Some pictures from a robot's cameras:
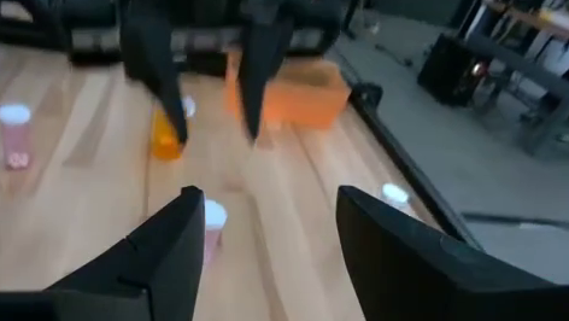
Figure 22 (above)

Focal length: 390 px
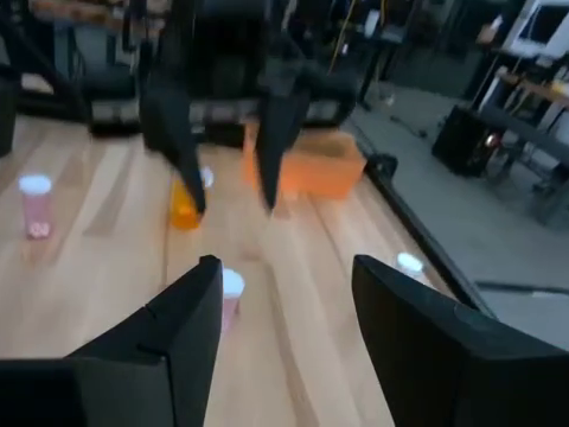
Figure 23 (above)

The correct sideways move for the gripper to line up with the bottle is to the left.
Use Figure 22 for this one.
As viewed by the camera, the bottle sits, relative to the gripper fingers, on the left.
